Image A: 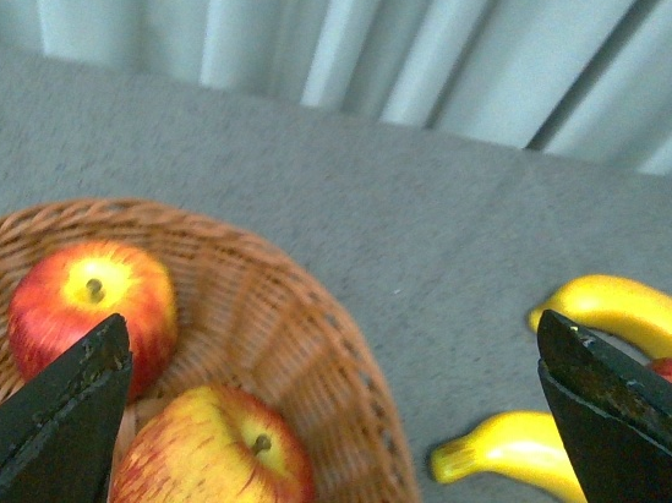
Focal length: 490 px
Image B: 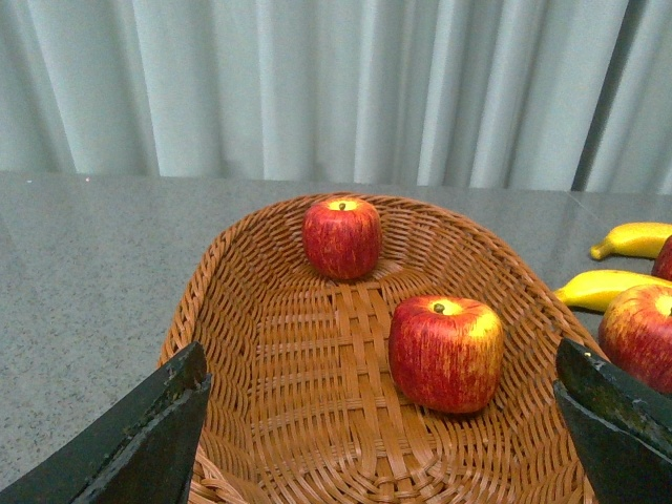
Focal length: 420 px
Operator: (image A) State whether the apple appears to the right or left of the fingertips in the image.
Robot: Left
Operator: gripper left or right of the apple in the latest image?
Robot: Left
